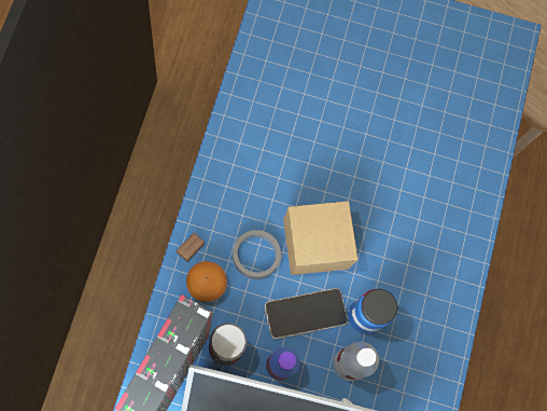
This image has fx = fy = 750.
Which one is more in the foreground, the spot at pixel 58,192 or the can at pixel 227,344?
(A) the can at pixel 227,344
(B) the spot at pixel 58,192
A
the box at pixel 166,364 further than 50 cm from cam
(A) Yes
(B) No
A
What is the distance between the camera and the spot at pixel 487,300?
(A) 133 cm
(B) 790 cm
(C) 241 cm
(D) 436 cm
C
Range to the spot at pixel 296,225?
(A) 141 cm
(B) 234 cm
A
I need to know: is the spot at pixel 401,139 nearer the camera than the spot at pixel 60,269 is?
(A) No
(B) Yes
B
